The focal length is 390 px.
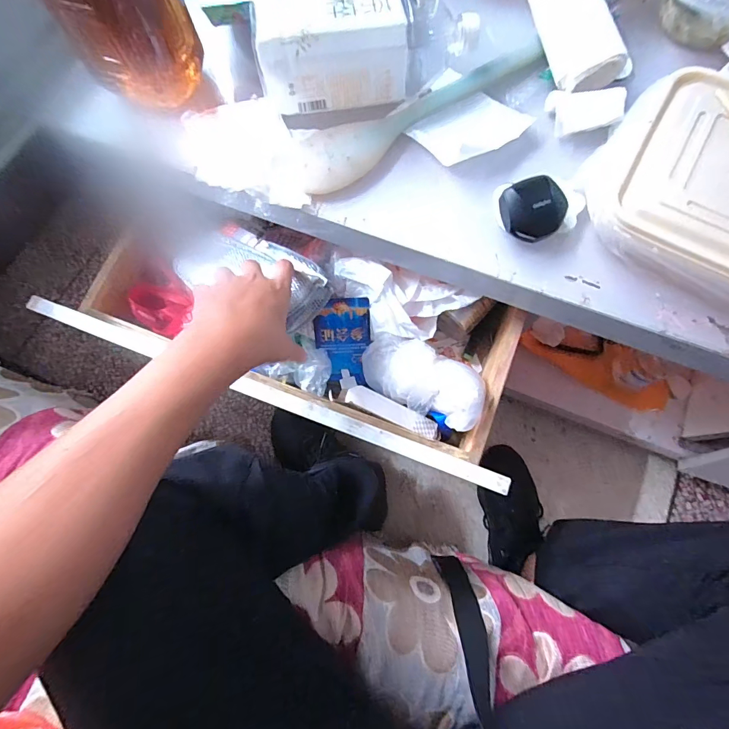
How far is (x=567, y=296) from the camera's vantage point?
1.128 ft

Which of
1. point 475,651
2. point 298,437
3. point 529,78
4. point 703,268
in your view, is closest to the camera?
point 703,268

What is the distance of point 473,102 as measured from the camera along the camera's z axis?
388 millimetres

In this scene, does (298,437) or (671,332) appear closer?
(671,332)

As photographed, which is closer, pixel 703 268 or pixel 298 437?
pixel 703 268

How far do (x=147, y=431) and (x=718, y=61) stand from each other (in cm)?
62.0

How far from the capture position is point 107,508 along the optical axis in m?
0.210

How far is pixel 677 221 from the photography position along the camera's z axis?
1.024 ft

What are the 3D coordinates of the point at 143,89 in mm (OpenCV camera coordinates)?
(-220, -274, 383)

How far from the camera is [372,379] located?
1.489ft

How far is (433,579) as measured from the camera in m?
0.440

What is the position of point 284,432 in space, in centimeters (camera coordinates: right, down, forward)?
(-14.2, 12.0, 67.8)

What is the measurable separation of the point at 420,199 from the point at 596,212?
0.154 meters

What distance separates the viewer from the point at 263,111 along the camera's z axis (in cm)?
39.7

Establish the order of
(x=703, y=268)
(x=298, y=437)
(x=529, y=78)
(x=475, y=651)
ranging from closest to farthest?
(x=703, y=268) < (x=475, y=651) < (x=529, y=78) < (x=298, y=437)

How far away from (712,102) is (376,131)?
0.293 meters

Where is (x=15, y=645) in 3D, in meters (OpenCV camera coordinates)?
(-0.157, 0.126, 0.173)

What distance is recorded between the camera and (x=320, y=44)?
33.1cm

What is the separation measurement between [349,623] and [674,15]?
0.699m

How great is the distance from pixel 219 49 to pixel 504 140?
0.321 m

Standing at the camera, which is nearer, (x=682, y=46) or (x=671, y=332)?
(x=671, y=332)

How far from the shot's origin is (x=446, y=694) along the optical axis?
373 millimetres

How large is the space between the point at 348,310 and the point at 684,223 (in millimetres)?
319
